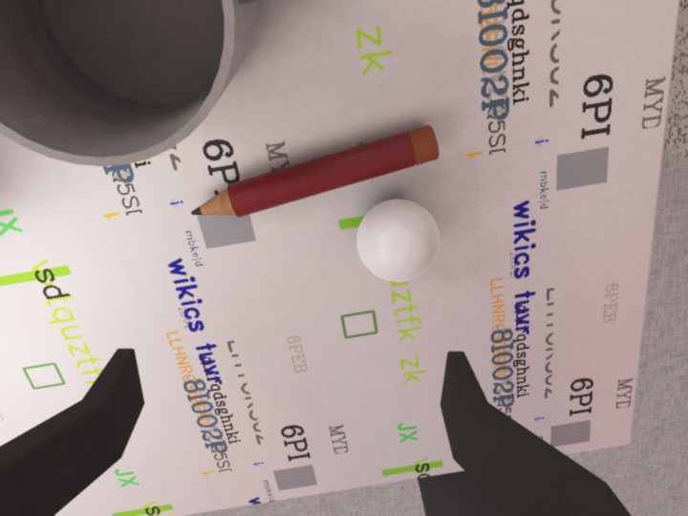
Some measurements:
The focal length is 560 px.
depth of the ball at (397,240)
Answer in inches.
Depth: 10 inches.

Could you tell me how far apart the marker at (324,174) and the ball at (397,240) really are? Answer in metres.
Roughly 0.05 metres.

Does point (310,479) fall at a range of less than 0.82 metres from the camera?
Yes

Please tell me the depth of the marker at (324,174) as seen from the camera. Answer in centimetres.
Looks like 26 centimetres.

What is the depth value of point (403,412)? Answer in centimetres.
Close to 35 centimetres.

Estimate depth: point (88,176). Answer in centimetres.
Somewhere near 27 centimetres.

